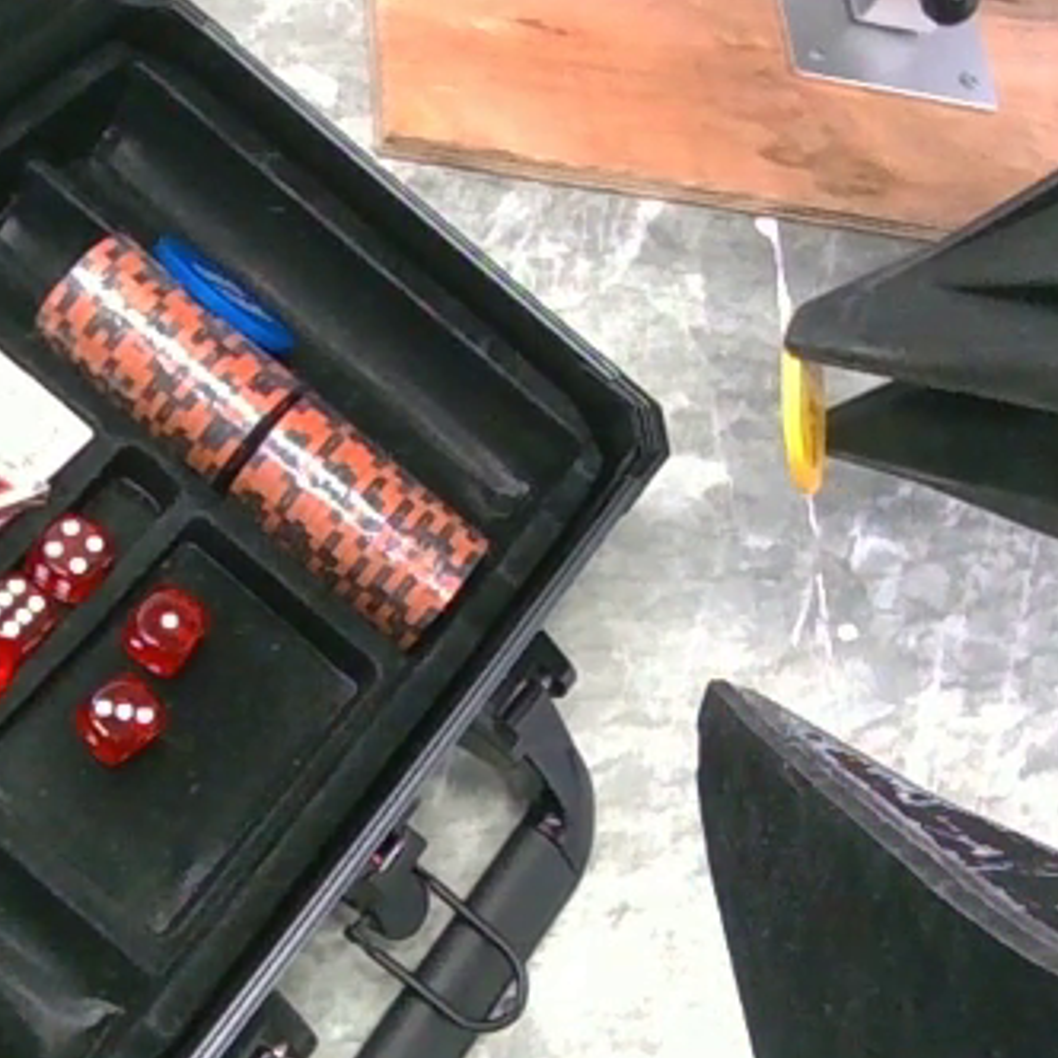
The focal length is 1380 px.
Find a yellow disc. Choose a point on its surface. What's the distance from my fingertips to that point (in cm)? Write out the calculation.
Where the fingertips would meet: at (296, 709), depth ≈ 14.9 cm
Yellow disc: at (801, 396), depth ≈ 33.7 cm
Forward = object depth - fingertip depth = 33.7 - 14.9 = 18.8 cm
Right of the fingertips ≈ 11.6 cm
Down from the fingertips ≈ -5.4 cm
Straight-line distance = √(forward² + right² + down²) = √(18.8² + 11.6² + (-5.4)²) = 22.7 cm
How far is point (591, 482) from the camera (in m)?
0.408
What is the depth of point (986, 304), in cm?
31.4
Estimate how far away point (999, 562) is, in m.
0.499
